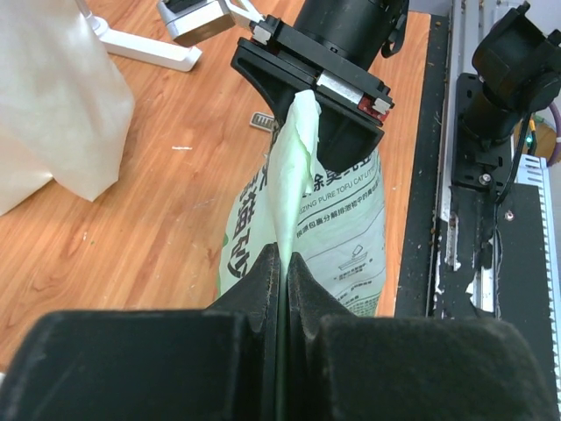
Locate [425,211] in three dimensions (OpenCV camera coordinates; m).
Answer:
(0.173, -0.002, 0.424)

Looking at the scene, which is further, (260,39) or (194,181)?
(194,181)

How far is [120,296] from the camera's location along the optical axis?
0.357 metres

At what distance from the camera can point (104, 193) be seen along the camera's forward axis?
41.4 cm

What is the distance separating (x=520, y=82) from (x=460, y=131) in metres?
0.114

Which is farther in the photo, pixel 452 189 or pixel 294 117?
pixel 452 189

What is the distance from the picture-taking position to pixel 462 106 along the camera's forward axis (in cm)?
47.4

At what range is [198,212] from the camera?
0.403 meters

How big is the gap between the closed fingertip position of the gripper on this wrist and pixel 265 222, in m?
0.026

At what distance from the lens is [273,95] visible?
20.6cm

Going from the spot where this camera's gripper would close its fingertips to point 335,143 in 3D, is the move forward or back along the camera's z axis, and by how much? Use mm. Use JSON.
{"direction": "forward", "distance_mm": 69}

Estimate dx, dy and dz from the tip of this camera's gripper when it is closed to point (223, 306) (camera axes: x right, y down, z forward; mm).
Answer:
(-14, 4, -67)

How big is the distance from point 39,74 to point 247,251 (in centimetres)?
23.4

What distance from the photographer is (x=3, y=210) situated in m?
0.396

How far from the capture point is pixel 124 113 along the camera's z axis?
38.7cm

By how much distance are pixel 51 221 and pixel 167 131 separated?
17.8 centimetres

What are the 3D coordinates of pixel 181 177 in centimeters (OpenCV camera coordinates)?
(-13.0, -4.5, 42.5)

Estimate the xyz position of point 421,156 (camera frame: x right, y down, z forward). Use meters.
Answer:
(0.183, -0.077, 0.463)

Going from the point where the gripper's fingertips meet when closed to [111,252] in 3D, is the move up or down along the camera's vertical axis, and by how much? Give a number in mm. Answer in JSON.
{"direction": "down", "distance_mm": 24}

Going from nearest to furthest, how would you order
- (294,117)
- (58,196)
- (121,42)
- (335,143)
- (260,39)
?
(294,117) → (260,39) → (335,143) → (58,196) → (121,42)

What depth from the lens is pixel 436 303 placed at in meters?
0.356

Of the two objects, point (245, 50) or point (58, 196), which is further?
point (58, 196)

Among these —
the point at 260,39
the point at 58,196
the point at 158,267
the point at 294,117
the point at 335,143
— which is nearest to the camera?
the point at 294,117

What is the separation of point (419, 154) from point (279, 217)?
1.266 feet

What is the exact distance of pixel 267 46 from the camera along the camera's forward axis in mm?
196

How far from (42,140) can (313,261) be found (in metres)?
0.264

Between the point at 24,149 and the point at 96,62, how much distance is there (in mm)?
122
